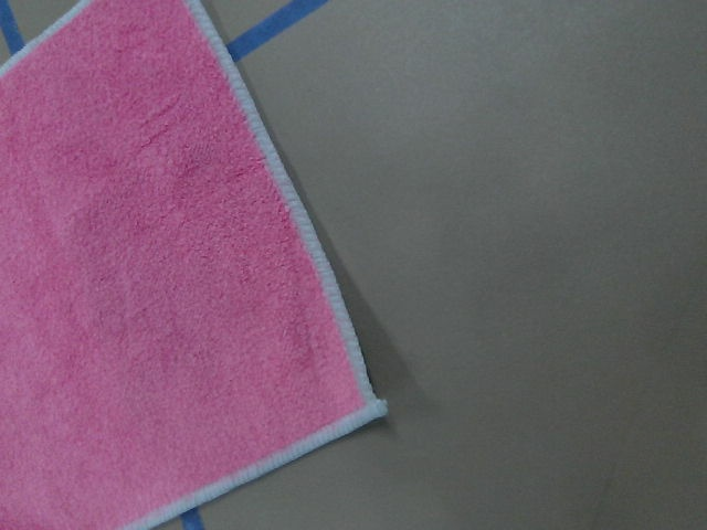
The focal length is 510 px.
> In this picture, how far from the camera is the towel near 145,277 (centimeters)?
About 23.8 cm from the camera.
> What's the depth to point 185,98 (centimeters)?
Its depth is about 23.8 cm.
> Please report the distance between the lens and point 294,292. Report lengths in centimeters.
Maybe 21.6 cm.
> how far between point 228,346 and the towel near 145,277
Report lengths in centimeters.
Straight line: 5.3 cm.
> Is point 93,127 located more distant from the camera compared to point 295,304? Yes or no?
Yes.
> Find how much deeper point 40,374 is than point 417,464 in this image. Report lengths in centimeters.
Close to 5.3 cm.
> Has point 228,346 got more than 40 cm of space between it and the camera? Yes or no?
No.
